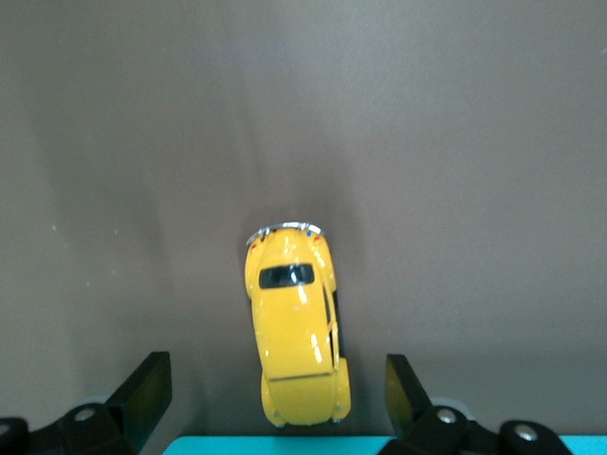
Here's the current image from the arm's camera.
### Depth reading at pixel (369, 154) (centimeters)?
20 cm

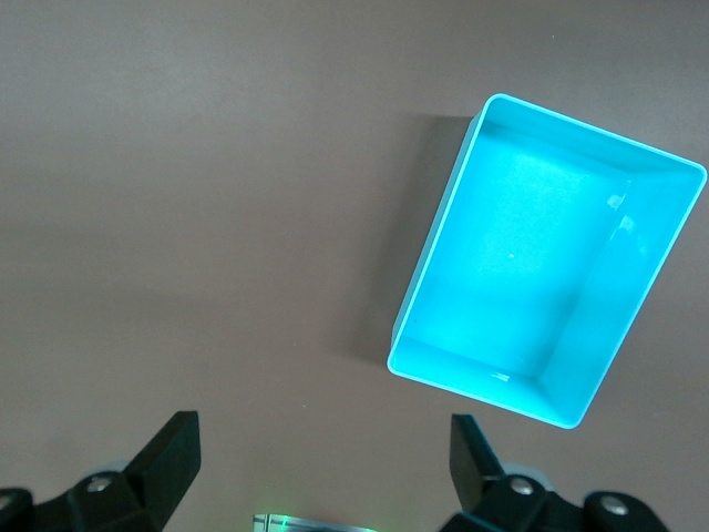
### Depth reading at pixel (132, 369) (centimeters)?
62 cm

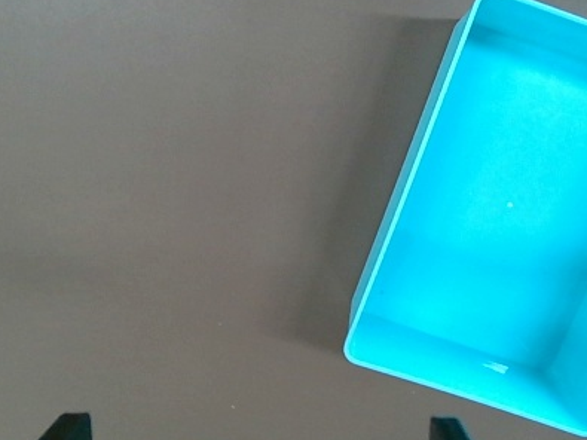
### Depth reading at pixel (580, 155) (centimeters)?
54 cm

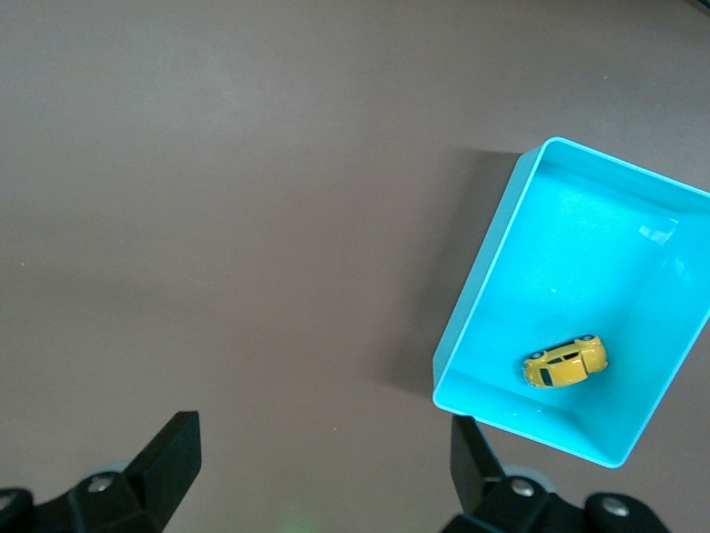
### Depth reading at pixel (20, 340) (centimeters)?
62 cm

